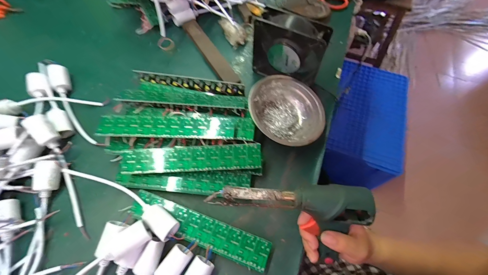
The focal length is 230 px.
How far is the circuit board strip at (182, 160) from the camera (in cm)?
33.9
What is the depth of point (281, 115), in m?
0.355
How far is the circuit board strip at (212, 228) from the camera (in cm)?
32.0
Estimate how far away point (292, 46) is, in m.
0.380
